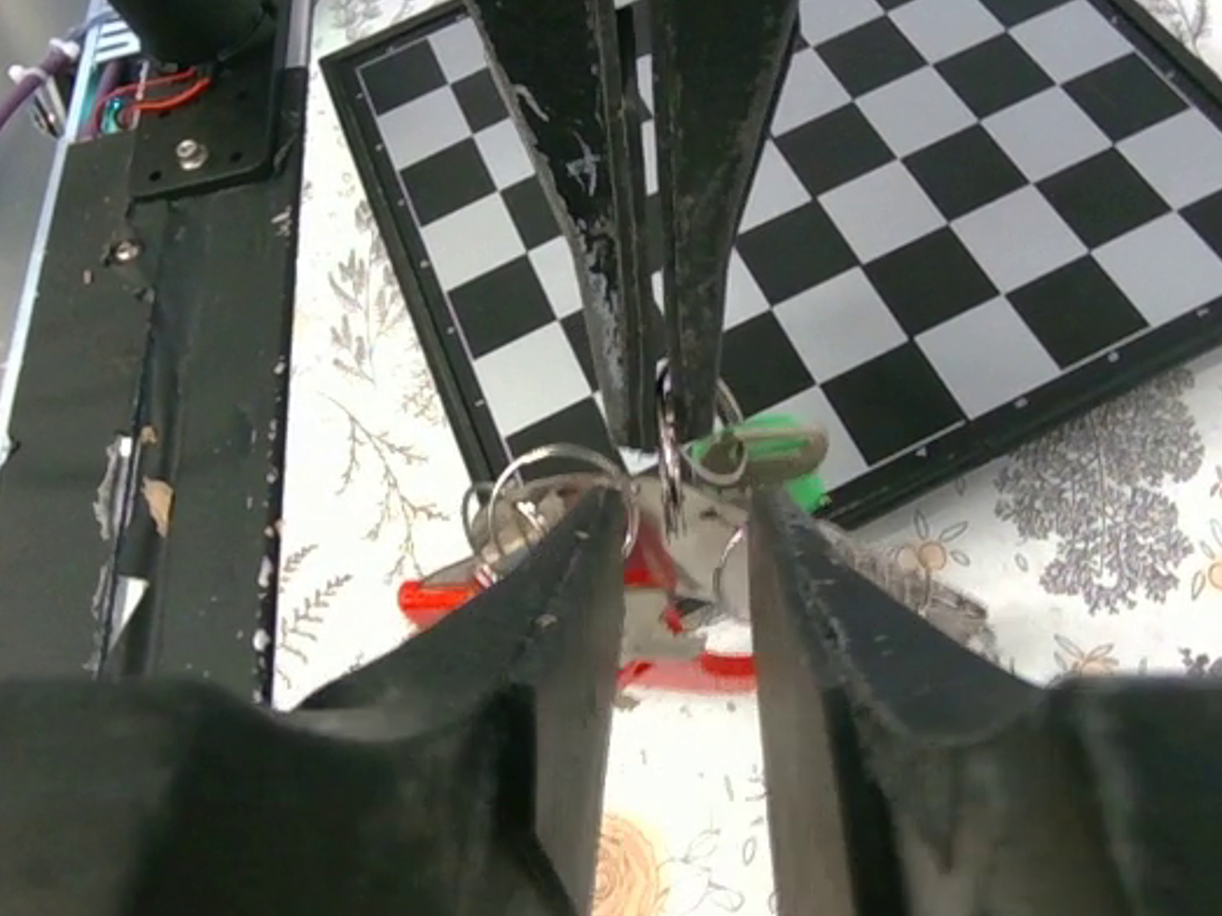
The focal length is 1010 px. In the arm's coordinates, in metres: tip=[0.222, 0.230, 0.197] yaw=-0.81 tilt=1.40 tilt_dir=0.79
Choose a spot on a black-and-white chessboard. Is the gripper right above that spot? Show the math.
Black-and-white chessboard: pixel (1033, 220)
Where the gripper would land: (709, 563)
Gap right in the picture: about 0.098 m
Gap up in the picture: about 0.176 m
Picture right, in the arm's axes = (cos(yaw), sin(yaw)) = (cos(-0.81), sin(-0.81)) = (0.689, -0.724)
Picture up, in the arm's axes = (-sin(yaw), cos(yaw)) = (0.724, 0.689)
Move = gap right * picture right + gap up * picture up = 0.098 * (0.689, -0.724) + 0.176 * (0.724, 0.689) = (0.195, 0.050) m
Goal = tip + move = (0.222, 0.230) + (0.195, 0.050) = (0.417, 0.280) m
Length of the move = sqrt(0.195^2 + 0.050^2) = 0.201 m
Lined up (within 0.02 m)? 0.201 >= 0.02, so no
